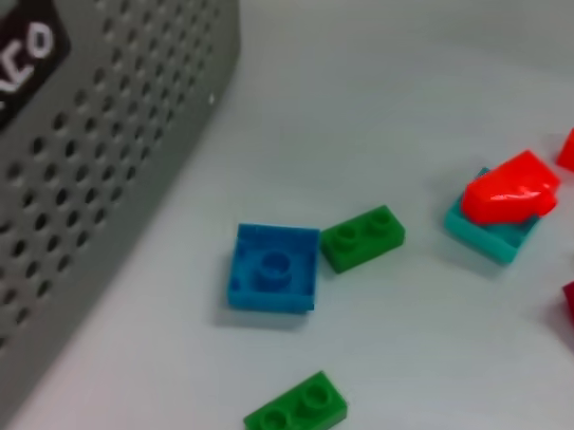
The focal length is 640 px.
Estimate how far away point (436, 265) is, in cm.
25.4
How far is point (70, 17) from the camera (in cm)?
16.8
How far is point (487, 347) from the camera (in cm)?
23.4
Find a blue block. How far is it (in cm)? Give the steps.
Pixel: (273, 272)
Edge pixels: (231, 265), (317, 272)
Span in the image = √((317 - 231)² + (272 - 265)²) = 86 px
True span ≈ 3.2 cm
Distance from the camera = focal length · true span / span in the image = 640 · 3.2 / 86 = 23.8 cm
